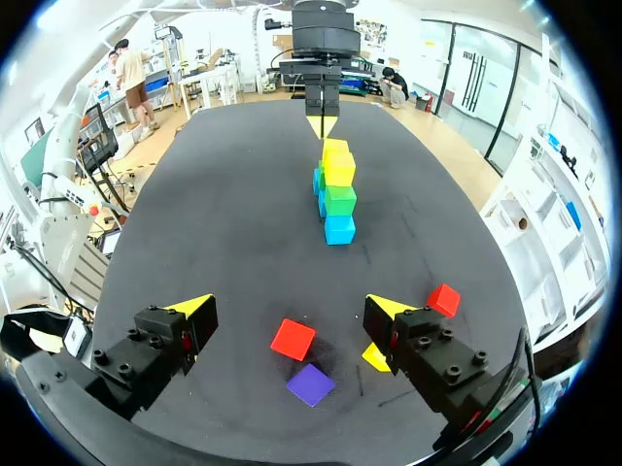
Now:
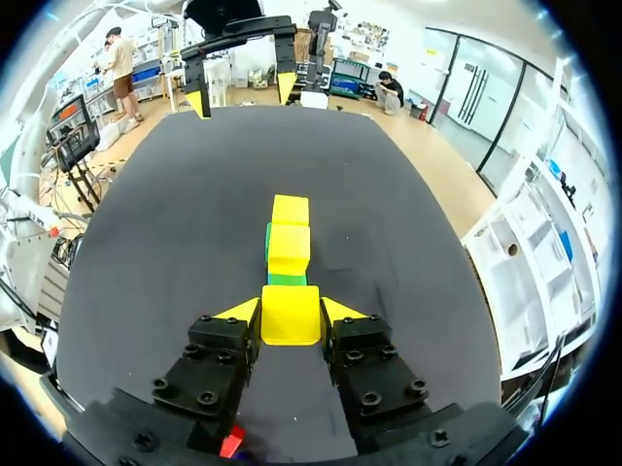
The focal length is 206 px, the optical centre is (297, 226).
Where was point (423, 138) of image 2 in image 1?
[431, 128]
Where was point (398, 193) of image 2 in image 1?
[408, 157]
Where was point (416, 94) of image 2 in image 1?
[420, 86]
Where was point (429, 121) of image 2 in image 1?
[434, 112]
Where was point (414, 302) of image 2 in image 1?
[432, 228]
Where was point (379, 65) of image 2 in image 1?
[381, 61]
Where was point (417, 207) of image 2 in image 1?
[424, 166]
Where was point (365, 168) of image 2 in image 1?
[379, 140]
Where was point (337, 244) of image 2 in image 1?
[365, 187]
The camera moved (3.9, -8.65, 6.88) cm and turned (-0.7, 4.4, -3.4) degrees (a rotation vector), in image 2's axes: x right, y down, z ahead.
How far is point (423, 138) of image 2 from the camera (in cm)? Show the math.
Match in image 1: (431, 128)
Lens distortion: too large to triangulate
Depth by eye ≈ 256.1 cm
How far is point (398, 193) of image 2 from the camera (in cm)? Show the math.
Match in image 1: (408, 157)
Lens distortion: too large to triangulate
Depth by eye ≈ 35.0 cm
